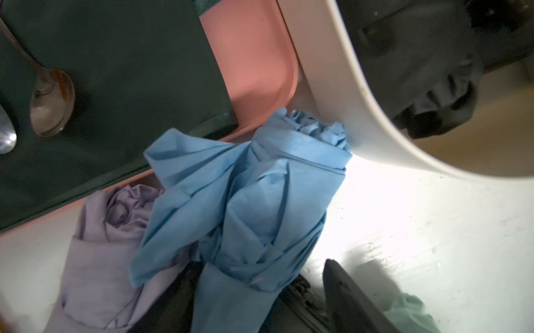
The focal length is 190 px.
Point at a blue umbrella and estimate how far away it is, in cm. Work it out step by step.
Pixel: (245, 199)
Edge pixels: (153, 209), (320, 231)
Size in pixels = sqrt((320 - 153)^2 + (231 - 209)^2) = 168 px
Real size: about 7.2 cm
Distance from the camera = focal length * real size / size in pixels = 190 * 7.2 / 168 = 8.1 cm
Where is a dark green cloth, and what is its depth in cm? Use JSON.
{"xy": [132, 50], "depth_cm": 13.1}
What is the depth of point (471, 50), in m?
0.075
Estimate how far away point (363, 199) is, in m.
0.136
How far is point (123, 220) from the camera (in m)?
0.099
